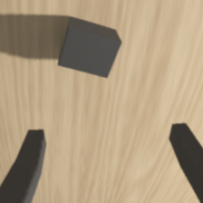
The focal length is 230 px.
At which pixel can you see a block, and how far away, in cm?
(89,47), 19.4 cm

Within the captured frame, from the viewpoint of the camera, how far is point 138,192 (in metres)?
0.401

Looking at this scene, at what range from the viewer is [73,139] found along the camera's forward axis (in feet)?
1.006

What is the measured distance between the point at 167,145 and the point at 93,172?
0.120 m

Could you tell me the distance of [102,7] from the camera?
211mm

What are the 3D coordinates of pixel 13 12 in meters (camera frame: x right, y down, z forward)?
(-0.085, -0.087, 0.204)

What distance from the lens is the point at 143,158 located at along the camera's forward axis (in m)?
0.343

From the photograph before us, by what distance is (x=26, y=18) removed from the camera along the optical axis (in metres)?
0.209

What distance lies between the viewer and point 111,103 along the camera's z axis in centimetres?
27.8

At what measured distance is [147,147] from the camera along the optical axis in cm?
32.9

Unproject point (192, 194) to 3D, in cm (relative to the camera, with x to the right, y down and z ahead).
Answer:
(19.0, 19.2, 43.2)

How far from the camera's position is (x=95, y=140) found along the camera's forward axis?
31.1 cm
